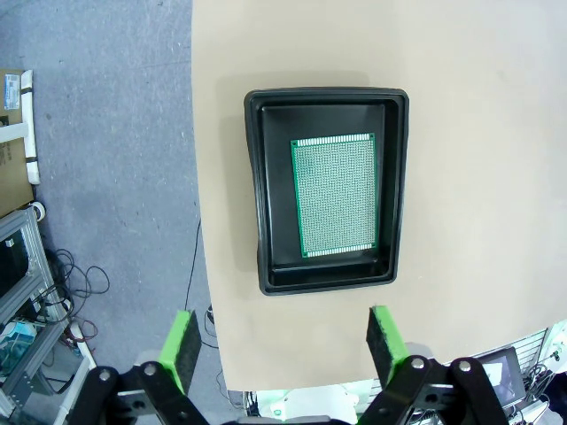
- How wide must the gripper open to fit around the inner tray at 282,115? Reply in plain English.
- It measures about 13.1cm.
